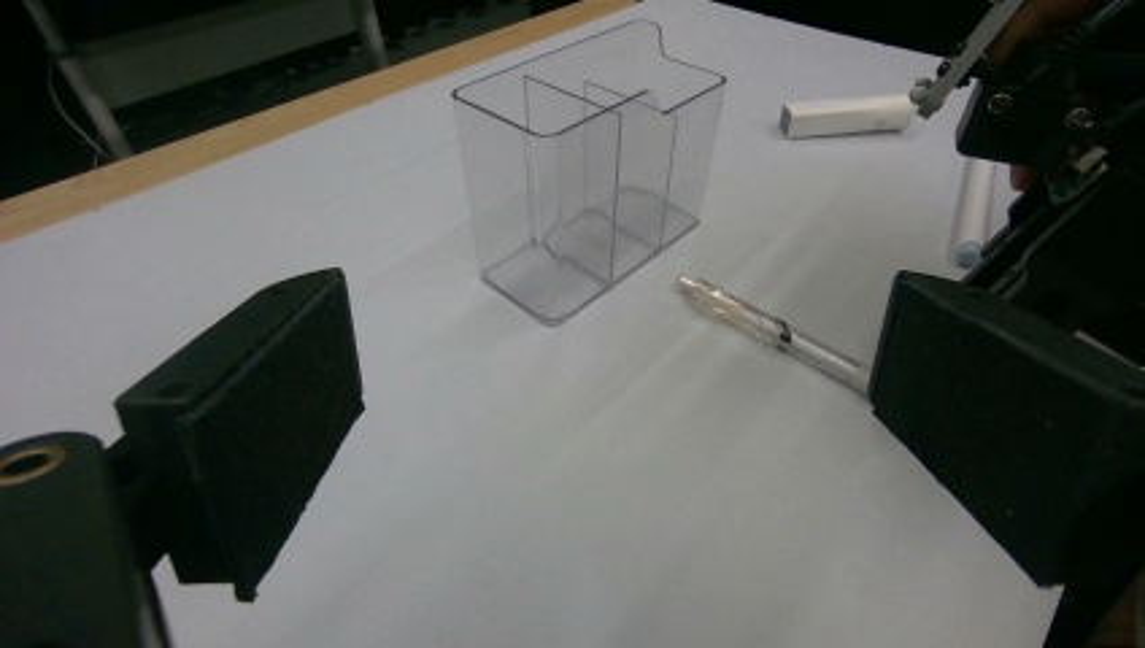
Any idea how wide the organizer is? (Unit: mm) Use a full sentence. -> The true width of the organizer is 132 millimeters.
